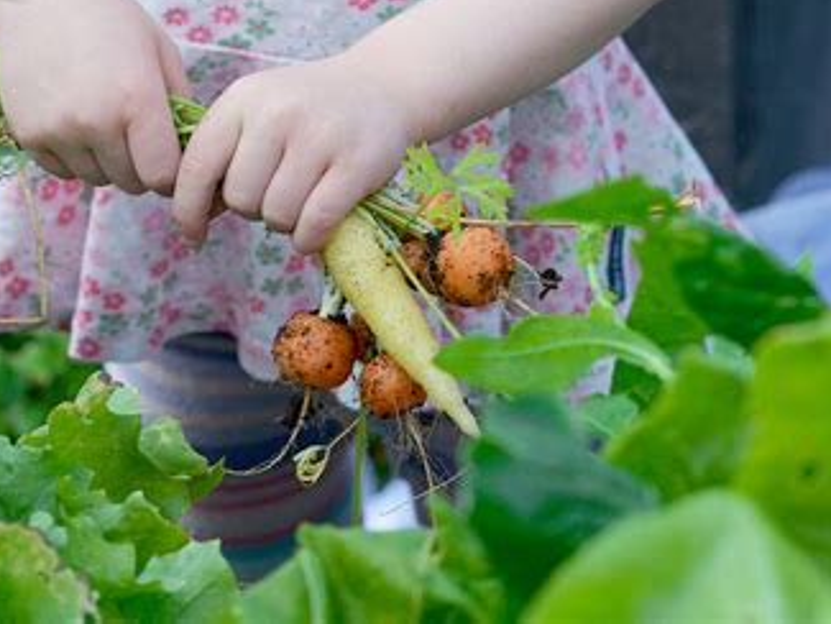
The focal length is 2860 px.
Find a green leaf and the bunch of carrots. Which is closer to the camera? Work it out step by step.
Green leaf: at (548, 354), depth ≈ 92.8 cm
Bunch of carrots: at (356, 254), depth ≈ 119.8 cm
Comparison: 92.8 < 119.8
Closer: green leaf
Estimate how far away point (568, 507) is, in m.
0.838
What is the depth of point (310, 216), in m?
1.211
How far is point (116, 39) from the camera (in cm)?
131.2
